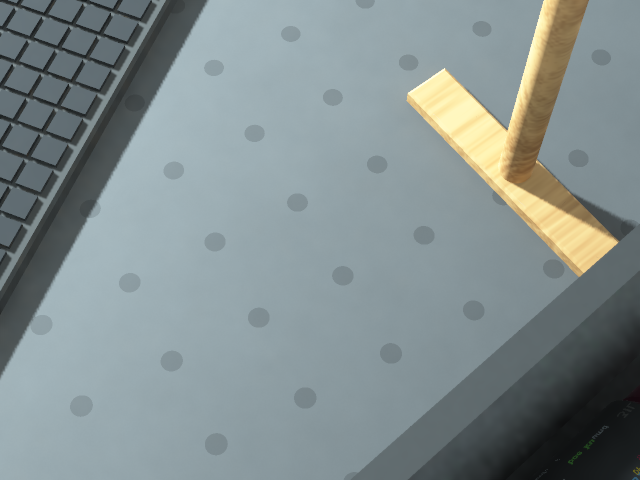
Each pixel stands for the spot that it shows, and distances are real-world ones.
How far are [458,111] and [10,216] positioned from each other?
271 mm

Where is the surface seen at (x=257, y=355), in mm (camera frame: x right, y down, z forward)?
(-35, 64, 701)

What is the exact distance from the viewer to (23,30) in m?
0.777

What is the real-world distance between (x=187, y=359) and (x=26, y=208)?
0.128 m

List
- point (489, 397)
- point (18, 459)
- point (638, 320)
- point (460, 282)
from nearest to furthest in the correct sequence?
point (489, 397) → point (638, 320) → point (18, 459) → point (460, 282)

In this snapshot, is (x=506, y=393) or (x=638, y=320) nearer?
(x=506, y=393)

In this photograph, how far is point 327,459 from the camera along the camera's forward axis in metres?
0.674

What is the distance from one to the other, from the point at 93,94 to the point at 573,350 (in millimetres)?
368

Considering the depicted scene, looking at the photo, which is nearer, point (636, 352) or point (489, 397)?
point (489, 397)

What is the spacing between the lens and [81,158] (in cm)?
74.3

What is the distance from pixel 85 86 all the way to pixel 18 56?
48 millimetres

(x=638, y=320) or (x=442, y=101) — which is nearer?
(x=638, y=320)

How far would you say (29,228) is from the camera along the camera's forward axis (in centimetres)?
71.9

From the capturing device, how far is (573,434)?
680 millimetres

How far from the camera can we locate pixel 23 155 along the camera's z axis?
2.426ft

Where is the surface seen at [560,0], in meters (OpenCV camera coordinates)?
(0.112, -0.111, 0.588)

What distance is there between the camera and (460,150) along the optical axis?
2.475 ft

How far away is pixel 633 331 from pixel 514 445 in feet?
0.264

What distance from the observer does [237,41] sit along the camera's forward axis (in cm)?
79.6

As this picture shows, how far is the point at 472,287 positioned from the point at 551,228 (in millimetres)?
57

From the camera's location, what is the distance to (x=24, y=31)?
777 mm

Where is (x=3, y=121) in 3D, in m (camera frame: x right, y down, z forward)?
(-0.187, -0.070, 0.747)

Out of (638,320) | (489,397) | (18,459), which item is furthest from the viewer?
(18,459)
